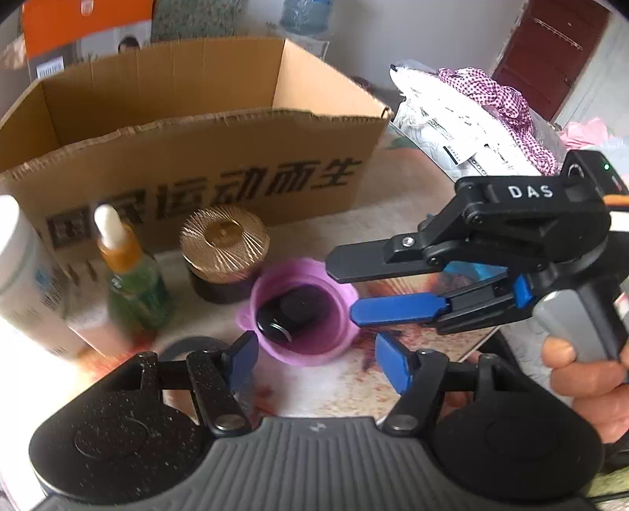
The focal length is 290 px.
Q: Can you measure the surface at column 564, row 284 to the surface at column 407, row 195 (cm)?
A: about 24.8 cm
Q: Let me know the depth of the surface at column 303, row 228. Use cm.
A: about 26.6 cm
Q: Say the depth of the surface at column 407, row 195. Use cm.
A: about 33.9 cm
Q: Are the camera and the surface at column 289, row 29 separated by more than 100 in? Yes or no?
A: no
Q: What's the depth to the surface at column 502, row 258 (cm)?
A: about 11.0 cm
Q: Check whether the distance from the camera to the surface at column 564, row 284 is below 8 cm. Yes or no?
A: no
